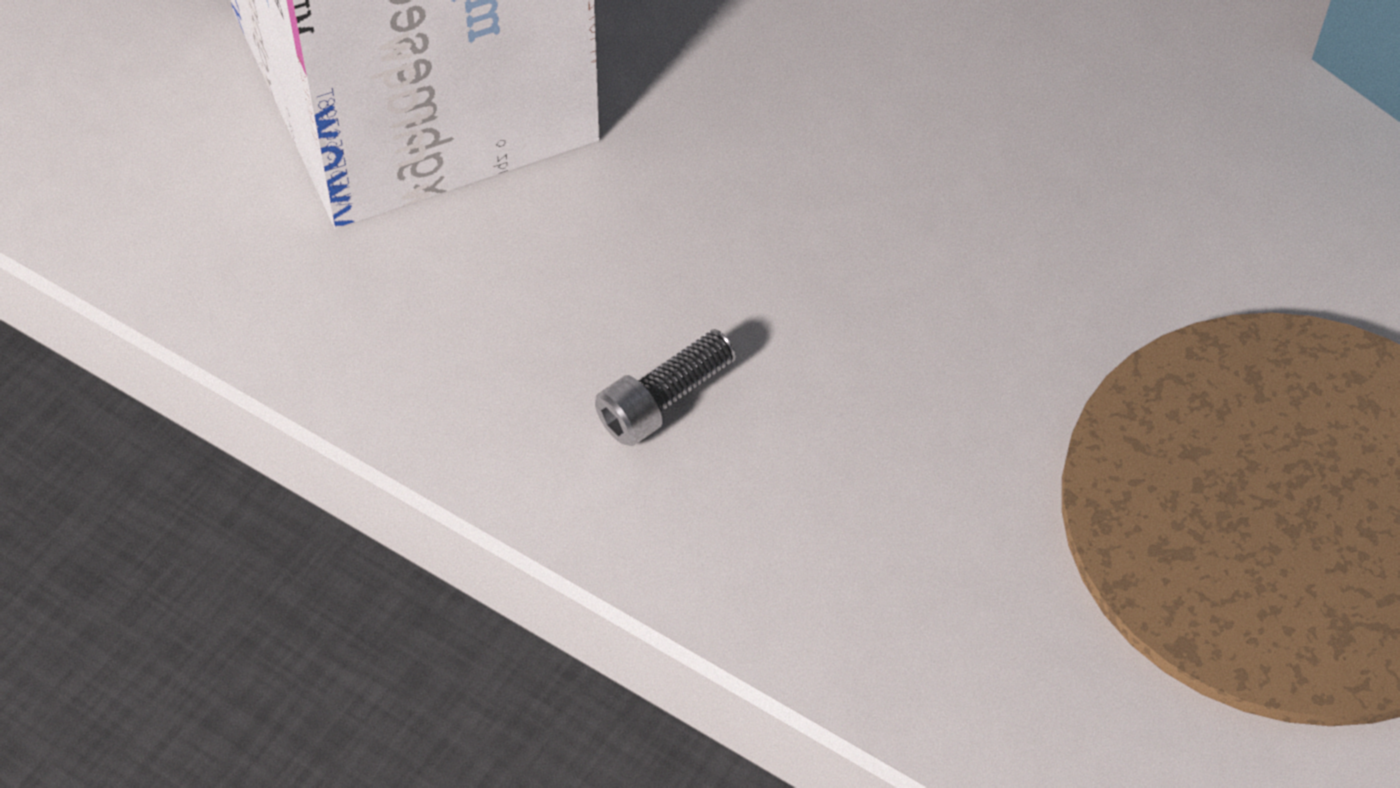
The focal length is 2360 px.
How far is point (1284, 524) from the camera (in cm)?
45.2
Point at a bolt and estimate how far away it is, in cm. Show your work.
Pixel: (660, 388)
Opposite edges: (604, 426), (729, 341)
Apparent span = sqrt((729 - 604)^2 + (426 - 341)^2) = 151 px
True span ≈ 3.0 cm
Distance = focal length * true span / apparent span = 2360 * 3.0 / 151 = 46.9 cm
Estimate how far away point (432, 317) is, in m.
0.483
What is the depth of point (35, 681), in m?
1.423
